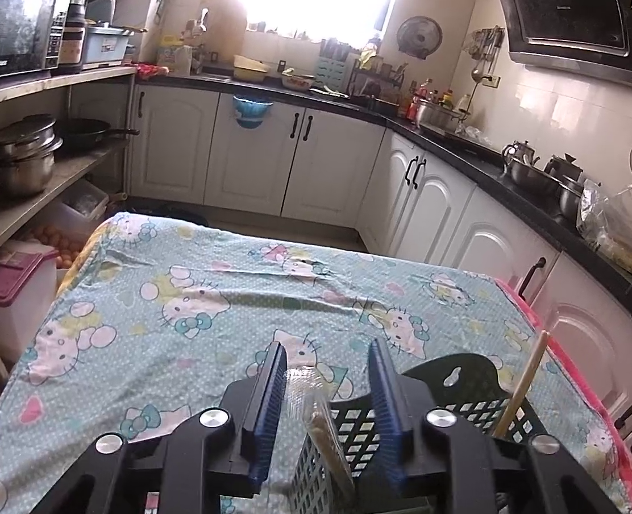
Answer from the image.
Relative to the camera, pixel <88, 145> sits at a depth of 1.16m.
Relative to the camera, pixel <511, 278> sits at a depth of 0.78m.
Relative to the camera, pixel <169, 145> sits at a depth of 1.55m.
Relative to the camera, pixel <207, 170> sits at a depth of 1.65m.
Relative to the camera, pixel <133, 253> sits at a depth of 0.45m.
